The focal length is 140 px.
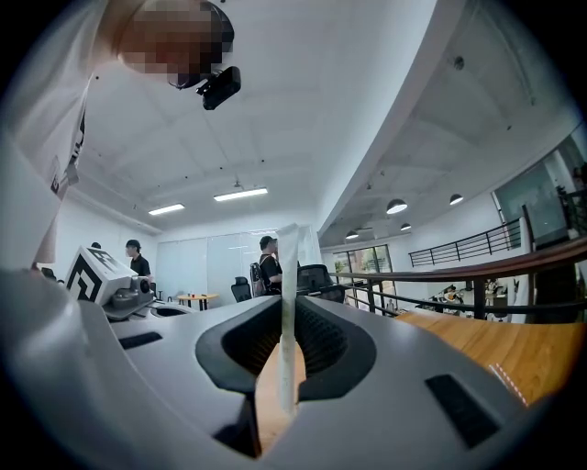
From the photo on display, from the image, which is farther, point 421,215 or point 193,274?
point 421,215

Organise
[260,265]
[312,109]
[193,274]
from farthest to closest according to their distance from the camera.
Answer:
1. [193,274]
2. [312,109]
3. [260,265]

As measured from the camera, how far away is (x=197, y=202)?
4.006 m

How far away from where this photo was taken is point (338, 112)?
1472mm

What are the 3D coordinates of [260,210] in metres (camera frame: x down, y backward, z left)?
(-0.661, -4.087, 0.959)

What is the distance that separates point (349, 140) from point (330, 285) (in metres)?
1.623

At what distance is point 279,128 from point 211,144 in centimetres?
148.4

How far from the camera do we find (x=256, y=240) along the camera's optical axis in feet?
12.817

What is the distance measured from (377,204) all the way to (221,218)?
619.8cm

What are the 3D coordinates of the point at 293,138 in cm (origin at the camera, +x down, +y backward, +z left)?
(-199.2, -259.9, -2.4)

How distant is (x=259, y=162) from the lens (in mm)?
3194

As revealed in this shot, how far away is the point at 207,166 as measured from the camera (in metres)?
3.002

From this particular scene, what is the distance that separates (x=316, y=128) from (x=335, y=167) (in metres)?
1.078

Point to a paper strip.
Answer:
[286, 265]

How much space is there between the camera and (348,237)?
17.934 feet

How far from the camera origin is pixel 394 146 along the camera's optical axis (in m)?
2.643

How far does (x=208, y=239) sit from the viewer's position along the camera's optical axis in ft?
12.786

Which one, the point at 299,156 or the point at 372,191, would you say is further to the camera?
the point at 372,191
